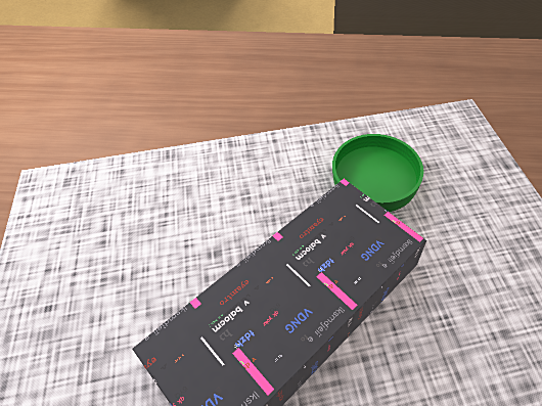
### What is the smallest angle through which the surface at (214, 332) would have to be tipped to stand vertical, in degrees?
90

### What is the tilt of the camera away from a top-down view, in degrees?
36

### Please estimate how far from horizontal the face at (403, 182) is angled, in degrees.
0

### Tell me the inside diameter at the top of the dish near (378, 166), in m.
0.09

